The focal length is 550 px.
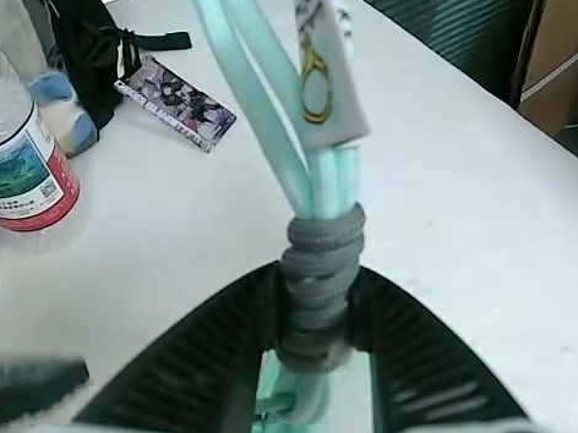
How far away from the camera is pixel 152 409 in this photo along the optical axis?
88 mm

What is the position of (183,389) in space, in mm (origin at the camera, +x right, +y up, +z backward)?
(-17, -28, -93)

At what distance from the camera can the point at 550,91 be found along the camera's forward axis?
1.270m

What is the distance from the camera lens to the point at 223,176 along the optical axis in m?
0.505

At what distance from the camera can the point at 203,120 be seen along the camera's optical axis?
0.528m

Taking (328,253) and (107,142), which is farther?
(107,142)

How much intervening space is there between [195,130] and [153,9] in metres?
0.206

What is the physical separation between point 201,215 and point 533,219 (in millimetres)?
294

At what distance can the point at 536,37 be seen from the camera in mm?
1051

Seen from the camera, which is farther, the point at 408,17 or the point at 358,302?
the point at 408,17

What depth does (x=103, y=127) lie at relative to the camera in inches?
21.04

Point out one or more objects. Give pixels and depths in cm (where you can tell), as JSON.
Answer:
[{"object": "mint-green looped cord", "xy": [256, 28]}, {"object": "grey wrap", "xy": [322, 251], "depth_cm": 12.4}]

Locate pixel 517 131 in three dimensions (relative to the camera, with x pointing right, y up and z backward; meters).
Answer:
(0.233, 0.087, -0.543)

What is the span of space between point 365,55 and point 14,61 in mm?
345

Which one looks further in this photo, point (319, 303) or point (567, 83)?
point (567, 83)

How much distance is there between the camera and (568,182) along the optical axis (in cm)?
50.7

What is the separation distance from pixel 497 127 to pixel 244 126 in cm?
25.7

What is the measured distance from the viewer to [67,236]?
1.534 ft
